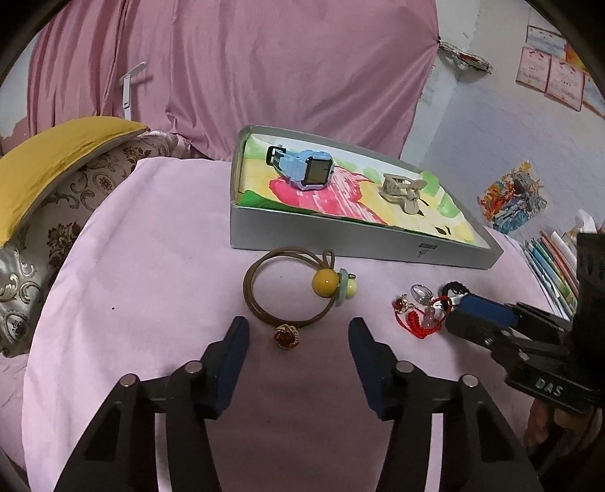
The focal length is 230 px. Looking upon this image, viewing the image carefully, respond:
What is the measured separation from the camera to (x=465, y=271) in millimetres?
234

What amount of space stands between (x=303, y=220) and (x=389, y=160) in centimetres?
33.1

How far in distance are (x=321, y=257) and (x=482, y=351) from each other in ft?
0.580

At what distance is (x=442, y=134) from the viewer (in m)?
1.058

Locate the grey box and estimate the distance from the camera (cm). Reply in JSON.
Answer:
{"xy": [340, 242], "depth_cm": 16.9}

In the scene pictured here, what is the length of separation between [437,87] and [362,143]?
2.086 ft

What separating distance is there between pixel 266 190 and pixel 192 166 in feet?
0.343

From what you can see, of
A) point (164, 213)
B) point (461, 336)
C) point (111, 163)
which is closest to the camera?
point (461, 336)

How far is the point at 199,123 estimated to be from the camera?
0.958 meters

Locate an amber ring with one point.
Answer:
(286, 336)

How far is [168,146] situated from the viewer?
712 millimetres

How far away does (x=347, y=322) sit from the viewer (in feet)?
0.477

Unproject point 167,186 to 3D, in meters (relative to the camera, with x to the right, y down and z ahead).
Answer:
(-0.134, -0.079, 0.200)

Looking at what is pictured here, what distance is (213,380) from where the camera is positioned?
70mm

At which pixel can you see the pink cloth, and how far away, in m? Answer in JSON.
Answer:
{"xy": [132, 265], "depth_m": 0.130}

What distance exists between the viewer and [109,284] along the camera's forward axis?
0.114 metres

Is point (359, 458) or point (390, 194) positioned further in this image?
point (390, 194)

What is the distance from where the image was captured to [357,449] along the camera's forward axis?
90mm

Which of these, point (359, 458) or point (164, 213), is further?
point (164, 213)

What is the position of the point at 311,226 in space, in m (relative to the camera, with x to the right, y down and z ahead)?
(0.008, -0.025, 0.152)
